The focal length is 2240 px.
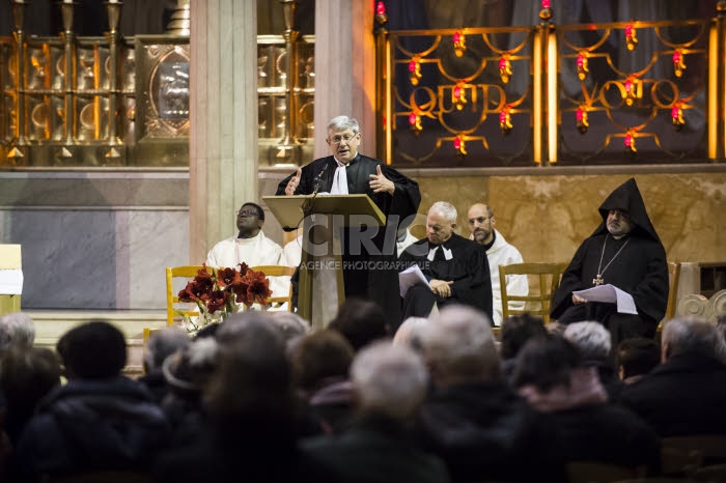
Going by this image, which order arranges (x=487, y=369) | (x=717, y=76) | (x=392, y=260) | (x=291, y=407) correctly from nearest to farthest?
(x=291, y=407)
(x=487, y=369)
(x=392, y=260)
(x=717, y=76)

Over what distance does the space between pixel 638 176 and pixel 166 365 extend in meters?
17.2

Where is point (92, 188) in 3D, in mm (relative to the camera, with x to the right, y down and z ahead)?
(-3267, -646, 27109)

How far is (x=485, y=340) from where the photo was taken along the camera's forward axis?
298 inches

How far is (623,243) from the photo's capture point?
18.1 meters

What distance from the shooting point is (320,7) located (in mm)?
23203

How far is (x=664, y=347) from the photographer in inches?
405

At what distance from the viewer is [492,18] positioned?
27672mm

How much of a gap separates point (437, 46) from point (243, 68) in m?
5.37

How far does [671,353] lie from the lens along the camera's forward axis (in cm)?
1016

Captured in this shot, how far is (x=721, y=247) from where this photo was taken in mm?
25016

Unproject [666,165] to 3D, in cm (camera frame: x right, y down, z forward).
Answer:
(344, -86, 2542)

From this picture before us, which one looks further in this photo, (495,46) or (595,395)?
(495,46)

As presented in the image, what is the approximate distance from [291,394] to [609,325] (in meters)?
11.0

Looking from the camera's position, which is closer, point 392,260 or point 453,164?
point 392,260

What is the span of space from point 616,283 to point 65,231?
35.4ft

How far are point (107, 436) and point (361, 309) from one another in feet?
8.14

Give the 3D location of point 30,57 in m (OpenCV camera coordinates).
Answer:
(-4.06, -2.25, 27.37)

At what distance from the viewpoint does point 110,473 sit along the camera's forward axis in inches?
301

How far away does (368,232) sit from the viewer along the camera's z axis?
1551cm

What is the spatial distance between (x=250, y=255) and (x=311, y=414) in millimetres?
13599

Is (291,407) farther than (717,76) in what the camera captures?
No

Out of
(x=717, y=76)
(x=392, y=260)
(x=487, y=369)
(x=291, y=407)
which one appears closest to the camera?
(x=291, y=407)
